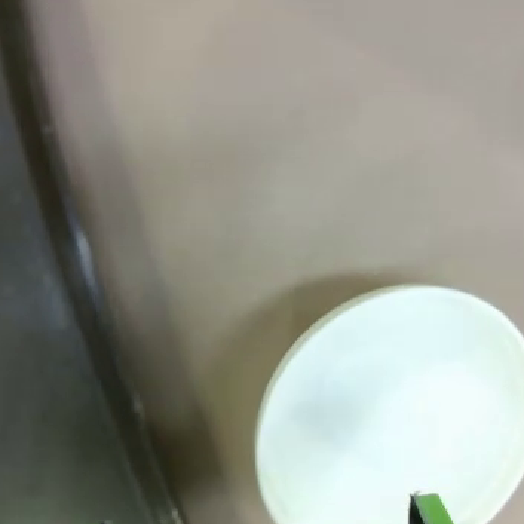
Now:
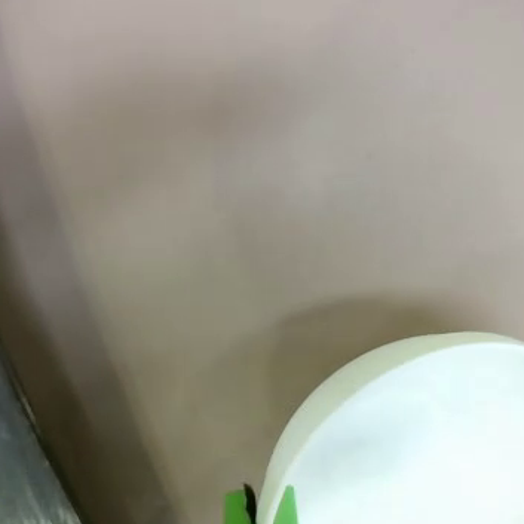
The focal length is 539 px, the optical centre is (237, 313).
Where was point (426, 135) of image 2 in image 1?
[410, 163]
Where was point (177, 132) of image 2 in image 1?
[233, 162]
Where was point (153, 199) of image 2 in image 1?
[215, 210]
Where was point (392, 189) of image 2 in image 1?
[387, 203]
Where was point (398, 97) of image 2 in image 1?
[389, 136]
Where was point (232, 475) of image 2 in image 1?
hidden
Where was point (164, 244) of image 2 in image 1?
[222, 244]
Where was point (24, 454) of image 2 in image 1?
[101, 417]
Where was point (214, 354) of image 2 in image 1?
[259, 328]
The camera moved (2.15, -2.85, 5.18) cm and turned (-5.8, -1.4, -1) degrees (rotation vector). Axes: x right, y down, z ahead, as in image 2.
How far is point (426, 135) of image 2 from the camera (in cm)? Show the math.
Same point in image 1: (410, 163)
Lens distortion: too large to triangulate
Depth ~ 14.9 cm
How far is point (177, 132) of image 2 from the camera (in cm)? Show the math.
Same point in image 1: (233, 162)
Lens distortion: too large to triangulate
Depth ~ 14.5 cm
